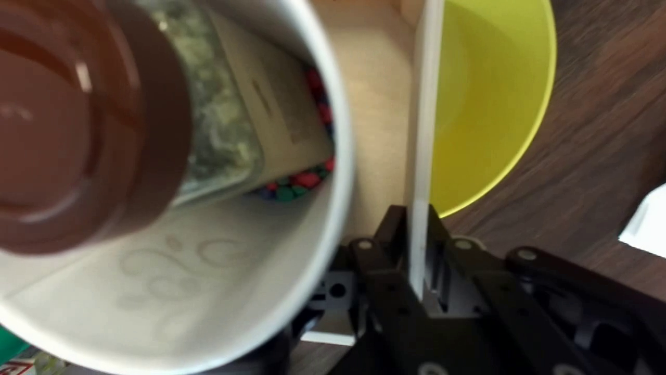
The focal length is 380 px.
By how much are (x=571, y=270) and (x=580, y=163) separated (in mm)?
185

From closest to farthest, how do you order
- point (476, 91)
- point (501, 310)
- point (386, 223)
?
1. point (501, 310)
2. point (386, 223)
3. point (476, 91)

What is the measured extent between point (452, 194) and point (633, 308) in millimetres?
123

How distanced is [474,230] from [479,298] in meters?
0.195

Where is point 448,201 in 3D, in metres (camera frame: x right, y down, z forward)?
(0.063, 0.007, 0.213)

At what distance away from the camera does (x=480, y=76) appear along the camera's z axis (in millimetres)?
240

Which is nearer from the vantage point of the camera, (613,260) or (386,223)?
(386,223)

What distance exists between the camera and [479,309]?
97mm

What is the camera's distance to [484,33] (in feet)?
0.751

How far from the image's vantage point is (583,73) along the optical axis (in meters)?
0.251

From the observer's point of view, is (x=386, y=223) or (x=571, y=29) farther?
(x=571, y=29)

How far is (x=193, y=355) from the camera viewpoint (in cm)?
8.0

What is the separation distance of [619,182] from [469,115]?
0.118 m

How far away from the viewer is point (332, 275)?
112 millimetres

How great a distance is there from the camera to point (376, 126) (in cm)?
20.5

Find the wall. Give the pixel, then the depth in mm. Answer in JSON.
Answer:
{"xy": [425, 115], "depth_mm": 130}

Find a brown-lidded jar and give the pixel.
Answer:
(67,124)

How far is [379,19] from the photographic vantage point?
0.649ft

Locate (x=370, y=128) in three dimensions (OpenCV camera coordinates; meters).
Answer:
(0.019, -0.033, 0.204)
